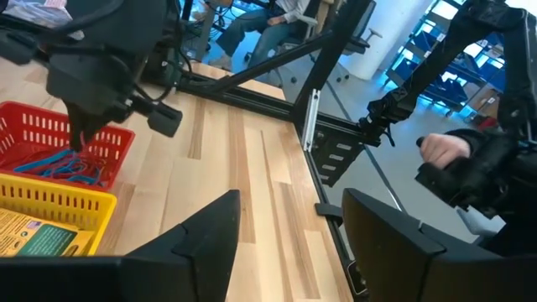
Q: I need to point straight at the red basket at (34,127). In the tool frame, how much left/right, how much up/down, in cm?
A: 31.9 cm to the left, 3.2 cm down
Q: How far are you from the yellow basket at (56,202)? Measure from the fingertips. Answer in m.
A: ~0.297 m
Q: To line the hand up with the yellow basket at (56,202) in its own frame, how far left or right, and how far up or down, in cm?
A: 23.8 cm to the left, 9.1 cm down
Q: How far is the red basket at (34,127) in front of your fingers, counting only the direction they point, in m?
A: ~0.245 m
